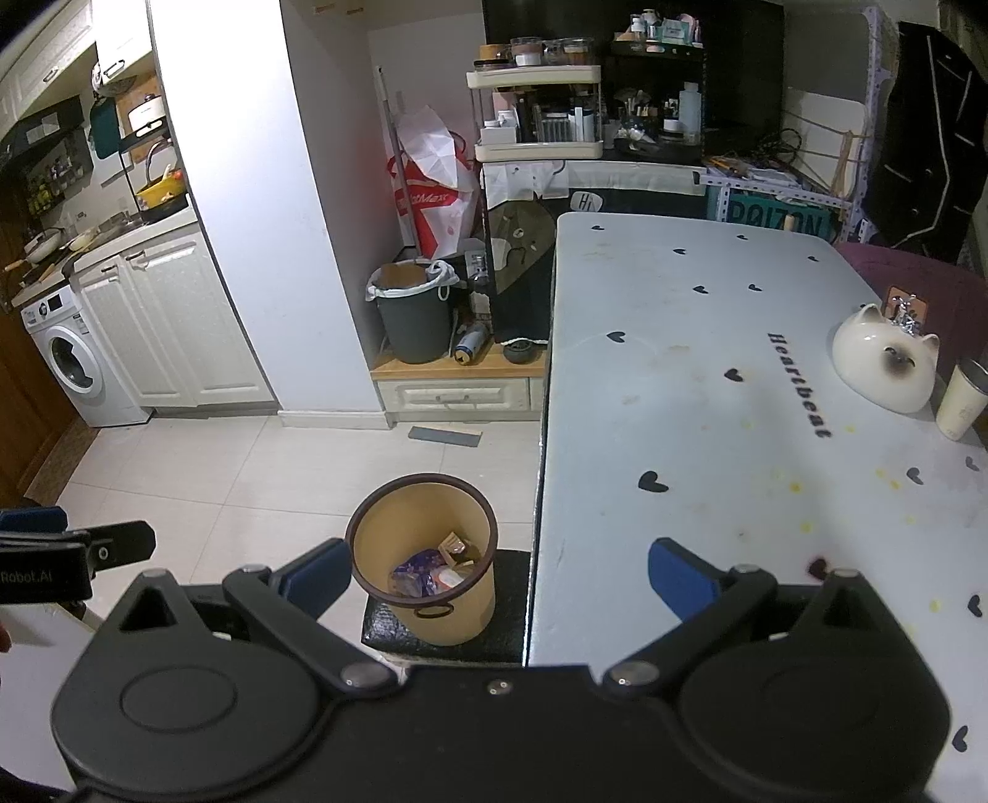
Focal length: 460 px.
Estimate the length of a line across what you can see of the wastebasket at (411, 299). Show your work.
Physical size ~ 33.0 cm
Edge pixels: (411, 260), (413, 363)
Size in the image = sqrt((413 - 411)**2 + (363 - 260)**2) = 103 px
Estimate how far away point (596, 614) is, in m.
0.36
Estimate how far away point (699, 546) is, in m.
0.39
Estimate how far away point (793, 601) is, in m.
0.07
